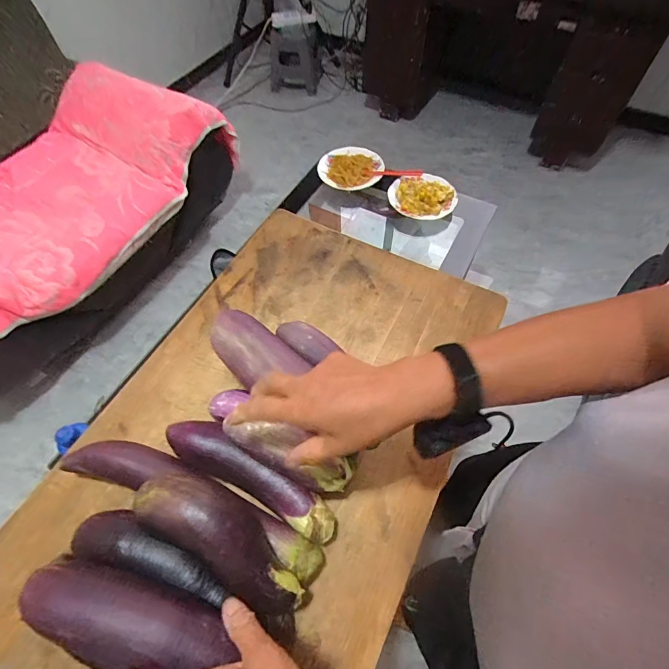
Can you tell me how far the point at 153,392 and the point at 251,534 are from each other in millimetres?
246

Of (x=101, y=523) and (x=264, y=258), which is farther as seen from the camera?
(x=264, y=258)

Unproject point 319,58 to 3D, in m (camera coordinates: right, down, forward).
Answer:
(-0.083, -1.533, 2.140)

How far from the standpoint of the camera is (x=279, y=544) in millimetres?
401

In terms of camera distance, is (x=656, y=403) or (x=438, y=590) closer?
(x=656, y=403)

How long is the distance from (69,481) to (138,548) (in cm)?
15.8

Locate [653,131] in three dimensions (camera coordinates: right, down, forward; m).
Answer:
(1.677, -1.068, 2.026)

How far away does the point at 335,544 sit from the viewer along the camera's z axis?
0.44 m

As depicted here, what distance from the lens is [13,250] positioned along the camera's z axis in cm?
113.1

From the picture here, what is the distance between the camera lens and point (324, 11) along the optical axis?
2011 mm

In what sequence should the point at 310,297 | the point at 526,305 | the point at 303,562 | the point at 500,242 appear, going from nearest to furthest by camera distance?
the point at 303,562 < the point at 310,297 < the point at 526,305 < the point at 500,242

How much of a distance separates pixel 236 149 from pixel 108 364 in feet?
3.20

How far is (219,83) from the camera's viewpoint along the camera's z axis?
2.32 m

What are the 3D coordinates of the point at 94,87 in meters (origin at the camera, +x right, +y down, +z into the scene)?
(-0.875, -0.901, 1.403)

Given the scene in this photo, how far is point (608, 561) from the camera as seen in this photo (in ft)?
0.64

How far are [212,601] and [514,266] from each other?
160.4 cm

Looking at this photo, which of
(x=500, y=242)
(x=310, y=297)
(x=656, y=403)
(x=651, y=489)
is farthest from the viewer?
(x=500, y=242)

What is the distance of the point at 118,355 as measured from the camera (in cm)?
138.3

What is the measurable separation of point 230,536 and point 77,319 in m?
1.31

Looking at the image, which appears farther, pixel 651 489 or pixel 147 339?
pixel 147 339

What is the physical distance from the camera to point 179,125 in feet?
4.29

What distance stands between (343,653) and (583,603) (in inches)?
11.55

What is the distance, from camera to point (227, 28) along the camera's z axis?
2.09m
